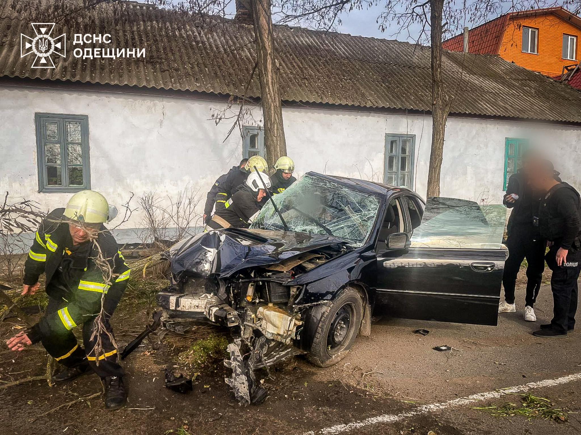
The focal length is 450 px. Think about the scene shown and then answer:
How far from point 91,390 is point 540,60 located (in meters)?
26.3

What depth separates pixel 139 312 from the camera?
530 cm

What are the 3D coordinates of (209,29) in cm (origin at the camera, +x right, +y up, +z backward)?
(-222, 518, -1229)

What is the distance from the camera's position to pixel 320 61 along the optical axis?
12.8 metres

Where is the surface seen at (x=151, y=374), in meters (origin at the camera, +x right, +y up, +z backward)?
(-1.17, -1.32, -3.76)

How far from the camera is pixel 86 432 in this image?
9.58 feet

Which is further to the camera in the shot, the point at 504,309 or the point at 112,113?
the point at 112,113

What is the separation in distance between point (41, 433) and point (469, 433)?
2801 millimetres

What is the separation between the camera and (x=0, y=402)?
3.26 metres

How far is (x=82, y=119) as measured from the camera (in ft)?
30.3

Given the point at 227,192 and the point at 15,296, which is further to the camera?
the point at 227,192

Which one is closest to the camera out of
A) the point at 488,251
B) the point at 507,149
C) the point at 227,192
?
the point at 488,251

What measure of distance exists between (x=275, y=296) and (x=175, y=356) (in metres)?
1.18

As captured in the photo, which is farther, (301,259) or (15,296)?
(15,296)

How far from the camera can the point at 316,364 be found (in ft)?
12.7

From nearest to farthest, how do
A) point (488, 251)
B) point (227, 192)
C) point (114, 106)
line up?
point (488, 251) → point (227, 192) → point (114, 106)

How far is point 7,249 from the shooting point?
7539 mm

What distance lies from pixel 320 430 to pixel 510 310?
367 cm

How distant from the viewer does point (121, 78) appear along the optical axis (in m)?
9.35

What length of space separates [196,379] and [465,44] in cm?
2000

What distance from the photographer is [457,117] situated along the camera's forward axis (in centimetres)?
1271

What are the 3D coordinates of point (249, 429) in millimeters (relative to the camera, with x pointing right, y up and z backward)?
(-272, -1419, -2990)

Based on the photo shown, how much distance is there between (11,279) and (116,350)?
8.89ft
